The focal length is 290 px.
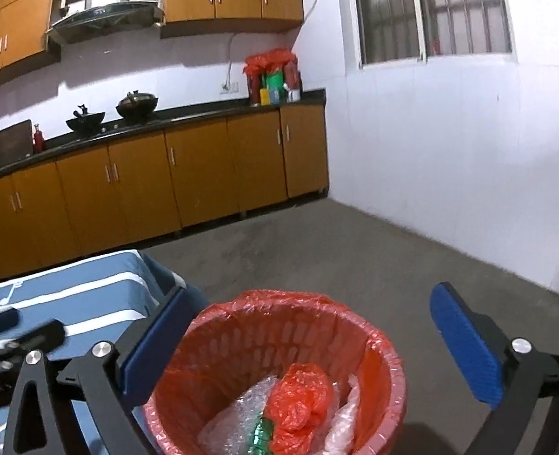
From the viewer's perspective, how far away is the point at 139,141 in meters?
1.529

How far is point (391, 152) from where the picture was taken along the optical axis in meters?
1.534

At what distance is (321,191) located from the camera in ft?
7.392

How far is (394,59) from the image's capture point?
149.7cm

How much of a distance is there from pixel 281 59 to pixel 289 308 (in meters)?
2.203

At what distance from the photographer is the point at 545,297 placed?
78.5cm

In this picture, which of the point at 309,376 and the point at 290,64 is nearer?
the point at 309,376

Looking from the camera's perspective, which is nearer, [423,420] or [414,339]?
[423,420]

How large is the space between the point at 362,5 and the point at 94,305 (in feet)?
7.036

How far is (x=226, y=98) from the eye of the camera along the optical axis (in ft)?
7.135

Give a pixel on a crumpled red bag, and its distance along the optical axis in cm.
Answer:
[299,399], 31.9 cm

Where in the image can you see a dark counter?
[192,113]

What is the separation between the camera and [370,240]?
1551mm

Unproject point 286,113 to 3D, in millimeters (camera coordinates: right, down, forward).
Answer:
(39, -782, 1872)

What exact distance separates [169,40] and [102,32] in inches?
22.98

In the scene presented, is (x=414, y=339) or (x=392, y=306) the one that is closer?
(x=414, y=339)

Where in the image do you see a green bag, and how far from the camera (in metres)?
[259,442], 0.312 metres

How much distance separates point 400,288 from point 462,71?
1020 mm

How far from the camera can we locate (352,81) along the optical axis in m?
1.635

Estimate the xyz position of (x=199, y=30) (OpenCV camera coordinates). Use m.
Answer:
(-0.673, -1.498, 1.797)
